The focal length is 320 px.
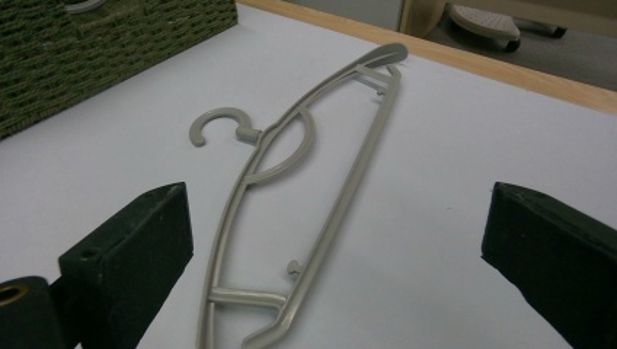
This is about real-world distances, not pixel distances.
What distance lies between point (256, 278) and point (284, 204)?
0.220ft

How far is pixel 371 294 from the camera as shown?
0.215m

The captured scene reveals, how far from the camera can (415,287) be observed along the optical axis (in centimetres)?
21.8

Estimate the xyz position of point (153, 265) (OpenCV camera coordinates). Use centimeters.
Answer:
(-3.6, 2.1, 7.3)

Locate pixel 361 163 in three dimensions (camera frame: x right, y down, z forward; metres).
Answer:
(0.050, -0.011, 0.288)

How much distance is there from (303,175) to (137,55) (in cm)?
28.4

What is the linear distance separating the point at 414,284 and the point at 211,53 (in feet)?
1.294

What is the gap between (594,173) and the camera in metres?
0.284

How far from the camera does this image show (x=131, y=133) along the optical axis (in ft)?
1.092

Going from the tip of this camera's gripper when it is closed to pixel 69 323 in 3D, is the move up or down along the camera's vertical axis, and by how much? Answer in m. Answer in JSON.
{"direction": "down", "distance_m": 0.019}

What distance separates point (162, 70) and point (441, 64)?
366 mm

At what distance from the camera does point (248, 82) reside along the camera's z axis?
39.3 cm

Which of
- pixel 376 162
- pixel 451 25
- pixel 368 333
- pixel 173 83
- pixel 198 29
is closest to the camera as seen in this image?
pixel 368 333

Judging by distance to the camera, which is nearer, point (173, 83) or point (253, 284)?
point (253, 284)

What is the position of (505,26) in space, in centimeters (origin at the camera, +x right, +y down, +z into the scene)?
(96.5, -72.2, 152.1)

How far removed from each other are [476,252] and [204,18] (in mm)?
453

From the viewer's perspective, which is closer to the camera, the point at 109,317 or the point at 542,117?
the point at 109,317

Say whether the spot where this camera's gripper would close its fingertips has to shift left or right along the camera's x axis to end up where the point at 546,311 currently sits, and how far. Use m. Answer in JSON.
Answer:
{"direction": "right", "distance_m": 0.048}

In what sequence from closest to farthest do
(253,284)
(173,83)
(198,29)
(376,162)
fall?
(253,284) → (376,162) → (173,83) → (198,29)

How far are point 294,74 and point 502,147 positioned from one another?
9.78 inches

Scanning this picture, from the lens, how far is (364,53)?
43.3cm

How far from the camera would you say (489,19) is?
61.38 inches

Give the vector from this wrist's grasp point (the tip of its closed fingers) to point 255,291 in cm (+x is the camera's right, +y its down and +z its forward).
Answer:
(-4.4, 7.0, 10.1)

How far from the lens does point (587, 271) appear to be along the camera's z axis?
65mm

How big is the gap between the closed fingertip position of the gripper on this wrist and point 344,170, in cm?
18.1

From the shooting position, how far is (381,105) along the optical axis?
341 mm

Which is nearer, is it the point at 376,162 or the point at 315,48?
the point at 376,162
